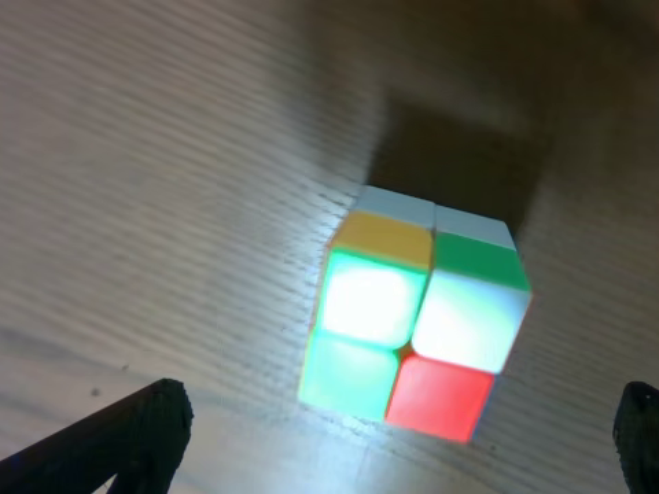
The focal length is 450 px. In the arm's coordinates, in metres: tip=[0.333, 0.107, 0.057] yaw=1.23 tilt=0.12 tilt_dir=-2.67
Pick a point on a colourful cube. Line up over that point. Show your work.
Colourful cube: pixel (424, 297)
Spot straight below the gripper: (398, 355)
Gap right in the image ≈ 0.007 m
Gap up in the image ≈ 0.017 m
Image right, in the arm's axes = (cos(yaw), sin(yaw)) = (cos(1.23), sin(1.23)) = (0.334, 0.942)
Image up, in the arm's axes = (-sin(yaw), cos(yaw)) = (-0.942, 0.334)
Move = gap right * image right + gap up * image up = 0.007 * (0.334, 0.942) + 0.017 * (-0.942, 0.334) = (-0.014, 0.012) m
New position = tip + move = (0.333, 0.107) + (-0.014, 0.012) = (0.319, 0.119) m
Length of the move = sqrt((-0.014)^2 + 0.012^2) = 0.018 m
Lined up already (within 0.02 m)? 0.018 < 0.02, so yes
